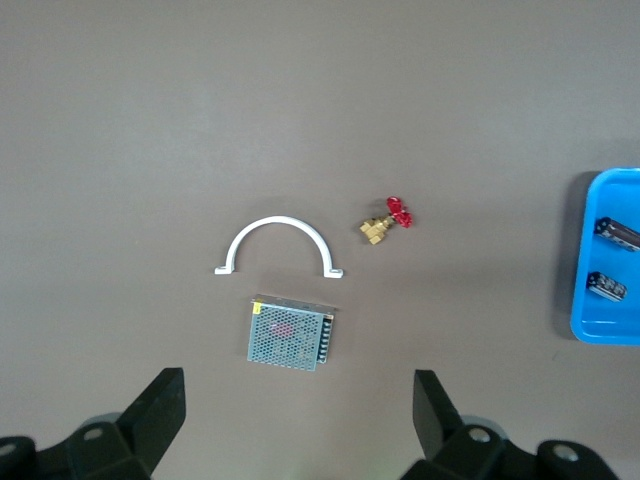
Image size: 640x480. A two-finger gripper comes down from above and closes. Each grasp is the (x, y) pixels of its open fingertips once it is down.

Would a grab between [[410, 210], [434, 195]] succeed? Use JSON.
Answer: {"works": false, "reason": "misses"}

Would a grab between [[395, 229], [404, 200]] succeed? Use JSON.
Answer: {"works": false, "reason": "slips"}

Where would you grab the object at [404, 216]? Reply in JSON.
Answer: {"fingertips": [[385, 218], [408, 203]]}

